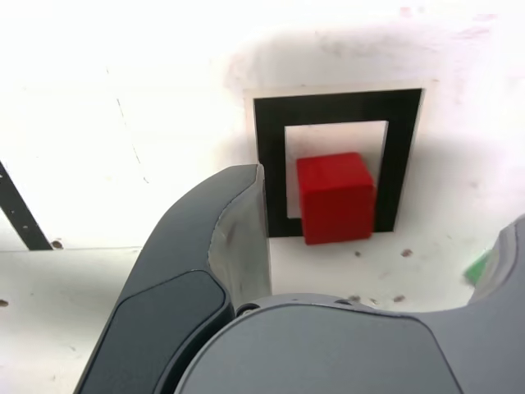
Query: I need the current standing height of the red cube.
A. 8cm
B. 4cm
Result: B
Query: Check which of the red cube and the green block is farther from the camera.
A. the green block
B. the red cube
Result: A
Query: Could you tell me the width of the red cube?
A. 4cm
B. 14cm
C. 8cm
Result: A
